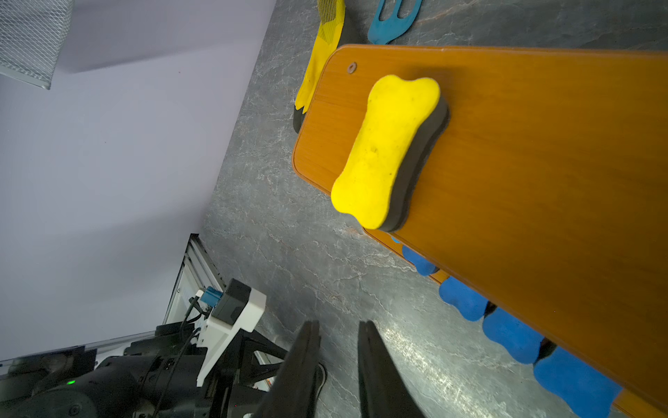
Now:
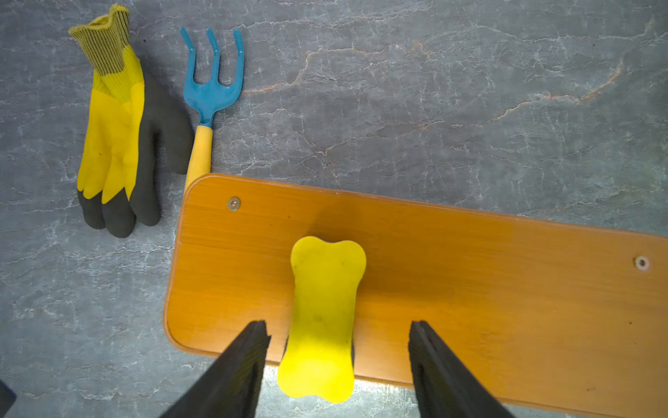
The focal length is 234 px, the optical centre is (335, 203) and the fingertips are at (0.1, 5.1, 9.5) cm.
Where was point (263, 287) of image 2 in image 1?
[352, 139]
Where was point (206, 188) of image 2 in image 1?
[338, 57]
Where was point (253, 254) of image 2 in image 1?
[352, 110]
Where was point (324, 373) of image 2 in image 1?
[365, 198]
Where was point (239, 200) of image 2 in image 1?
[356, 65]
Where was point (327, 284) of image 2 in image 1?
[391, 118]
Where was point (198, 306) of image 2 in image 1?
[311, 146]
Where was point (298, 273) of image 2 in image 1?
[370, 107]
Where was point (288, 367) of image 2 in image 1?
[339, 187]
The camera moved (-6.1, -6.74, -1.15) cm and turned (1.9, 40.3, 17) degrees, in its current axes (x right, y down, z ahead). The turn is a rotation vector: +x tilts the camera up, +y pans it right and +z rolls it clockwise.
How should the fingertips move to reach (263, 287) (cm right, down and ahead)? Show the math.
In image 1: (352, 139)
Lens distortion: small, but non-square pixels can throw off triangulation
Depth ≈ 13.8 cm
Right of the camera ≈ -4.2 cm
Down from the camera ≈ 4.6 cm
Offset = (right, down, depth) − fingertips = (-4.2, 4.6, 13.8) − (0.1, 5.1, 9.5) = (-4.3, -0.5, 4.3) cm
If I closed now, would that point be between the fingertips? no
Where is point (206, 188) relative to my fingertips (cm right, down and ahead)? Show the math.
In image 1: (338, 57)
Lens distortion: small, but non-square pixels can throw off triangulation
Depth ≈ 14.3 cm
Right of the camera = (x − centre x) × depth ÷ focal length = (206 − 335) × 14.3 ÷ 234 = -7.9 cm
Down from the camera = (y − centre y) × depth ÷ focal length = (188 − 203) × 14.3 ÷ 234 = -0.9 cm
Offset = (right, down, depth) − fingertips = (-7.9, -0.9, 14.3) − (0.1, 5.1, 9.5) = (-8.0, -6.0, 4.8) cm
If I closed now, would that point be between the fingertips? no
